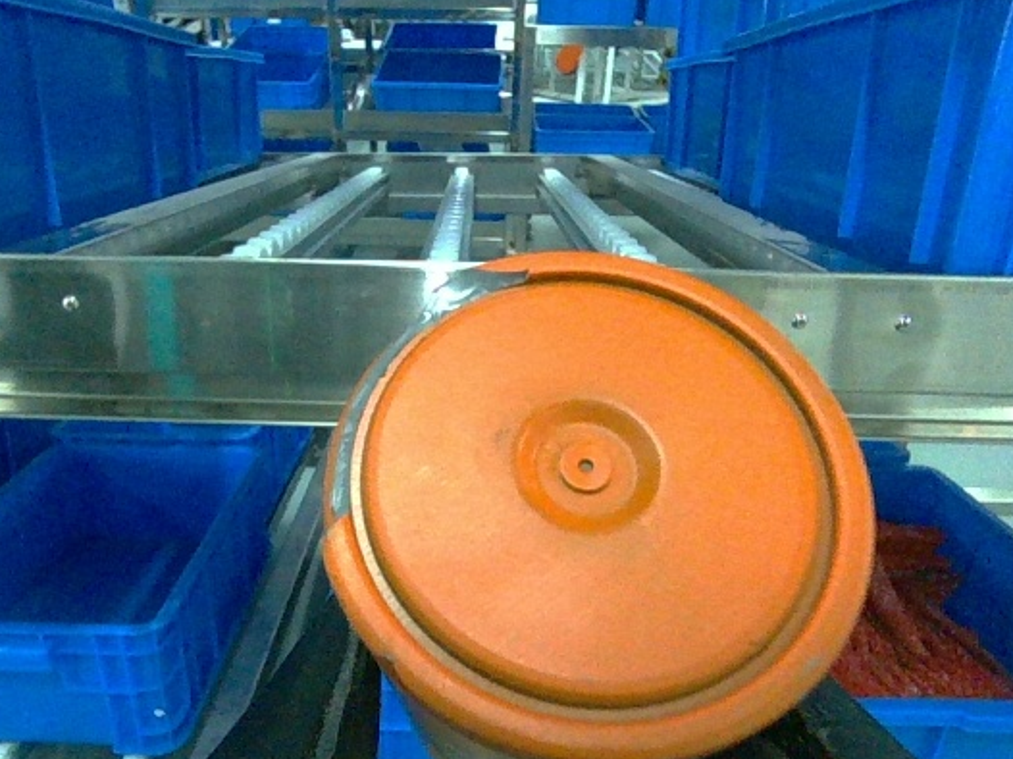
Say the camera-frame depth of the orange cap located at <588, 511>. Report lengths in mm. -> approx. 65 mm
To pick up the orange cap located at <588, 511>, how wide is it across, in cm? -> approx. 4.3 cm
